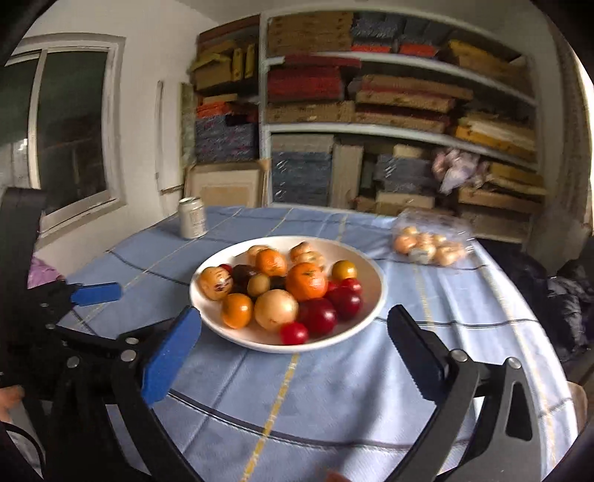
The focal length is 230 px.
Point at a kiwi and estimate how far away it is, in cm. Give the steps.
Position in the image: (258, 284)
Edges: (247, 291), (269, 278)
Size in the image = sqrt((269 - 247)^2 + (291 - 278)^2) = 26 px
Real size: about 3.0 cm
Depth = focal length * real size / size in the image = 230 * 3.0 / 26 = 26.5 cm
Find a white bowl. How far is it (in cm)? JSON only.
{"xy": [371, 307], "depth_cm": 24.0}
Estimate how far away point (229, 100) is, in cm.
141.3
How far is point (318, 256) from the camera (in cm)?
33.9
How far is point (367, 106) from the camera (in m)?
1.09
